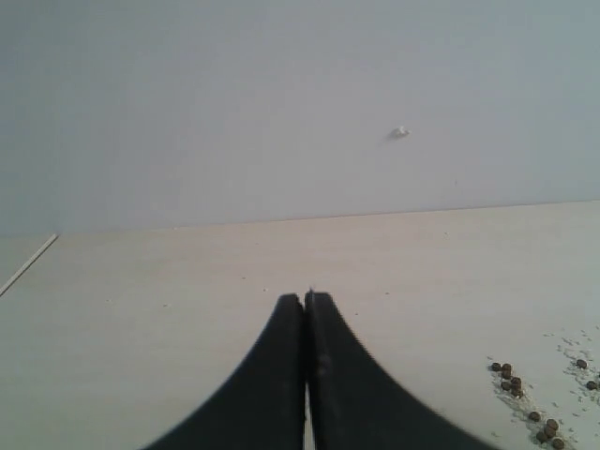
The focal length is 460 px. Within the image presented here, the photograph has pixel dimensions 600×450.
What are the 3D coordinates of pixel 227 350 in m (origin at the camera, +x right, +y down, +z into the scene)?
(-0.069, 0.142, 0.450)

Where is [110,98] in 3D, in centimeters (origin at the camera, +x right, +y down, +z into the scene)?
(-24.9, -13.9, 61.5)

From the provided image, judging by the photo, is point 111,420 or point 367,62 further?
point 367,62

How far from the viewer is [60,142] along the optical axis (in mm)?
646

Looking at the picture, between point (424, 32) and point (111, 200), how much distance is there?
496 mm

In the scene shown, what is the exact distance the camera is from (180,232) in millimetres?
702

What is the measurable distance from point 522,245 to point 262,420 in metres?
0.60

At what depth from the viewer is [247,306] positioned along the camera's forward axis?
0.51 m

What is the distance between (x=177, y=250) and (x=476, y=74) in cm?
46.4

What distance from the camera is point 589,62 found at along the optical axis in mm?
590

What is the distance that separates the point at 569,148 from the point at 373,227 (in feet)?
0.95

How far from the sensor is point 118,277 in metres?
0.59

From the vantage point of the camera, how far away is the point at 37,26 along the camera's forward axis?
56.8 centimetres

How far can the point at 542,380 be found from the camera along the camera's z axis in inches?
15.13

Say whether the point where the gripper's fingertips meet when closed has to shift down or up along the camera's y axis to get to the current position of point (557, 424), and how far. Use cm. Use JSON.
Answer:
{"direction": "down", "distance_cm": 12.9}

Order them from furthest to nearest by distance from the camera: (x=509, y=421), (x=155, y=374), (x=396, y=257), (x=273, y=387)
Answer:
(x=396, y=257)
(x=155, y=374)
(x=509, y=421)
(x=273, y=387)

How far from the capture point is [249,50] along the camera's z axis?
22.92 inches

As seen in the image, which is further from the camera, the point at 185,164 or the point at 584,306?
the point at 185,164

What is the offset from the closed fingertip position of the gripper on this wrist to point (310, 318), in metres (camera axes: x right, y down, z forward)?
(0.001, -0.007, -0.020)

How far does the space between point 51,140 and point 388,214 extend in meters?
0.49

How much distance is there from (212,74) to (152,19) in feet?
0.30

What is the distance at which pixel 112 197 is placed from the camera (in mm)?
690

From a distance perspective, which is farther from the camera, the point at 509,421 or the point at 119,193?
the point at 119,193

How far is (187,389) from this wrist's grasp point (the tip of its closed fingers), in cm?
33.2

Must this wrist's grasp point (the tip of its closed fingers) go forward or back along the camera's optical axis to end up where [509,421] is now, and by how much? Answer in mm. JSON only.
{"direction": "forward", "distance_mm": 230}

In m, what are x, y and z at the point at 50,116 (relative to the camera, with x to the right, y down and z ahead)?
(-0.334, -0.117, 0.627)

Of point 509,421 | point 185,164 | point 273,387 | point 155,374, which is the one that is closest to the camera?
point 273,387
